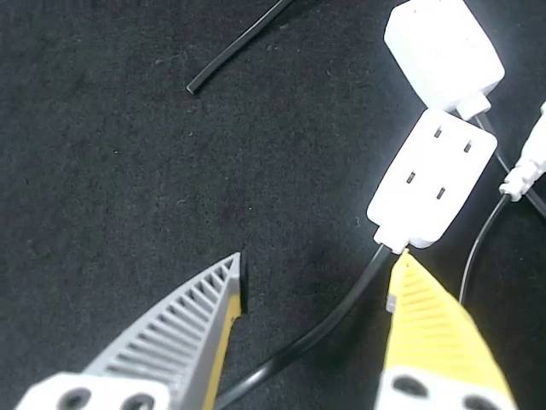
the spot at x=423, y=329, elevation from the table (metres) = 0.060
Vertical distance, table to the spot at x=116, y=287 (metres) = 0.000
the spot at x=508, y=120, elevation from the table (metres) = 0.000
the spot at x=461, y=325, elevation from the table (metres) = 0.061
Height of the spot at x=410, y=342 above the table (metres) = 0.063
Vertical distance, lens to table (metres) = 0.166
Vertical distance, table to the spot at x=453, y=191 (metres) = 0.019
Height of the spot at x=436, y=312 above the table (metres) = 0.055
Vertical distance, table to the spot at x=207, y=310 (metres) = 0.064
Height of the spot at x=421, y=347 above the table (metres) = 0.065
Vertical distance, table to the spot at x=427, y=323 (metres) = 0.058
